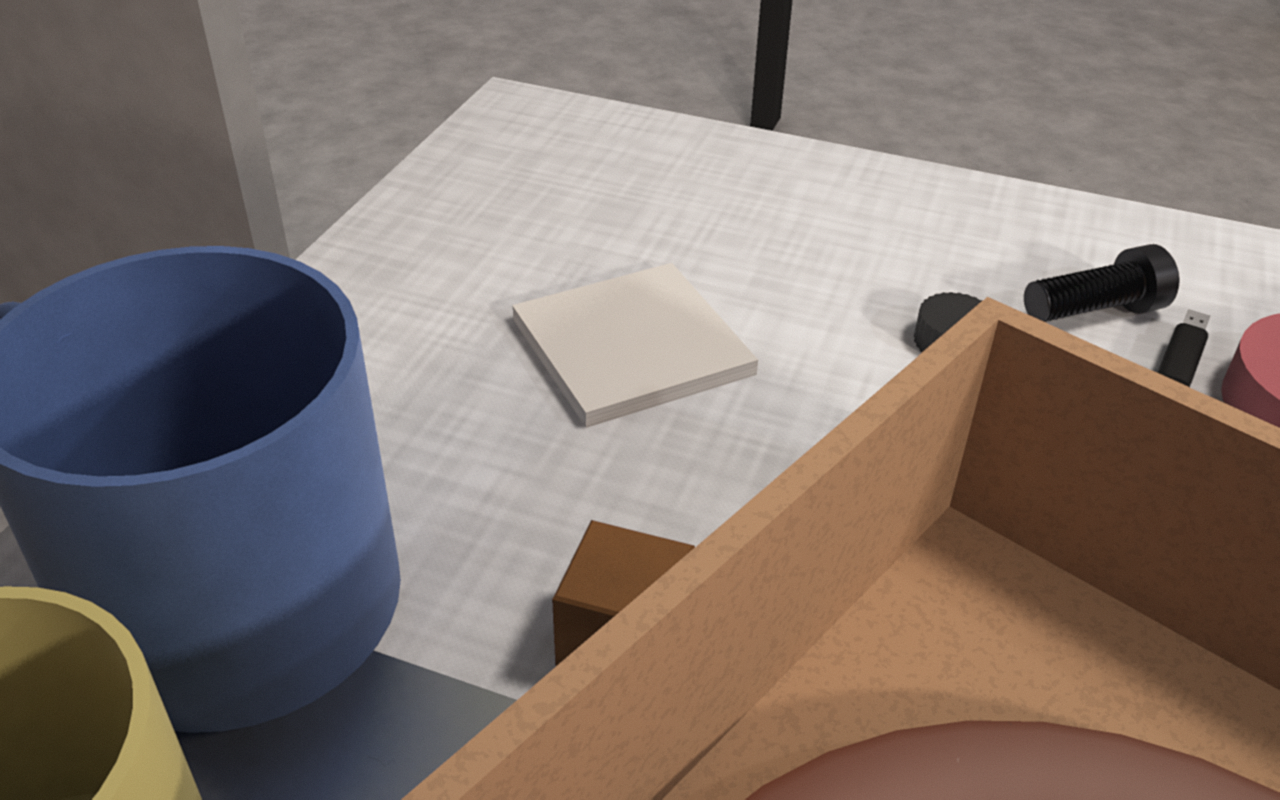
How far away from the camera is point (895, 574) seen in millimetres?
351

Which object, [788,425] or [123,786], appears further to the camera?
[788,425]

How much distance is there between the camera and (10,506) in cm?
26.9

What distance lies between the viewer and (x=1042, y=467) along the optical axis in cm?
34.0

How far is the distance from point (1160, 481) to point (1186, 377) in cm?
11.0

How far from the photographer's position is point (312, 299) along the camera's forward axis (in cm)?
31.5

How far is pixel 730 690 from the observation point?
0.973 feet

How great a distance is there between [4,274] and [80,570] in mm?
1497

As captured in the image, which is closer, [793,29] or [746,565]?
[746,565]

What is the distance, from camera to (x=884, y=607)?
341mm

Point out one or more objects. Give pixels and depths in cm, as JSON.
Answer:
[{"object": "mug", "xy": [231, 535], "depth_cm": 26.9}, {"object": "plug", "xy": [1185, 348], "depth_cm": 42.1}]

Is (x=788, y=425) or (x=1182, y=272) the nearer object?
(x=788, y=425)

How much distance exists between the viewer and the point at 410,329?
441mm

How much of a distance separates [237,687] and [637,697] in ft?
0.360

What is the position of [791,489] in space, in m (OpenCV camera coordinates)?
(0.035, 0.020, 0.275)

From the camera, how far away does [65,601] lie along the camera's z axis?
0.243 meters

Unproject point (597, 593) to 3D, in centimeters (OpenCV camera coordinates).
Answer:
(-1.1, 5.0, 30.9)

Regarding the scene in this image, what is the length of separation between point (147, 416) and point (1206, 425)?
28.4 centimetres
